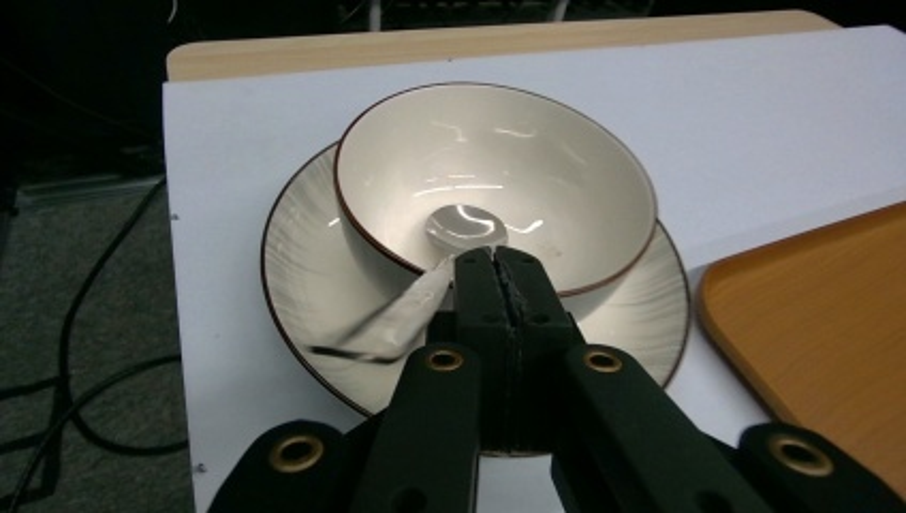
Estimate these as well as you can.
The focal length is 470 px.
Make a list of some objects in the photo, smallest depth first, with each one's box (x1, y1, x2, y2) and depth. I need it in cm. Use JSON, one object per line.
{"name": "white plate", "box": [261, 145, 690, 415], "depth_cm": 19.4}
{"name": "white bowl", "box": [335, 83, 656, 295], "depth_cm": 20.4}
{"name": "brown wooden tray", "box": [699, 203, 906, 496], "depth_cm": 23.8}

